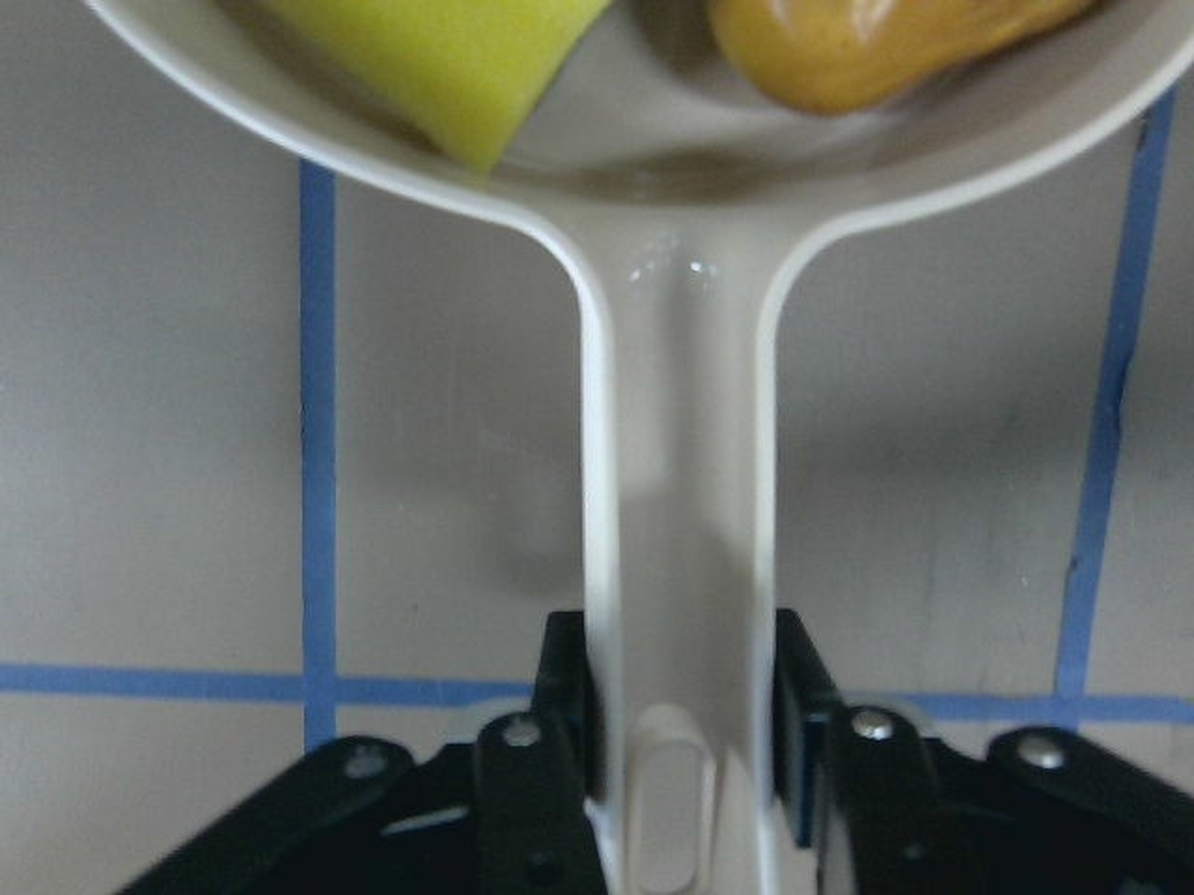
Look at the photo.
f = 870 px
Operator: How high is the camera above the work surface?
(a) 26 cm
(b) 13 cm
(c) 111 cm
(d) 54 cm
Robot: a
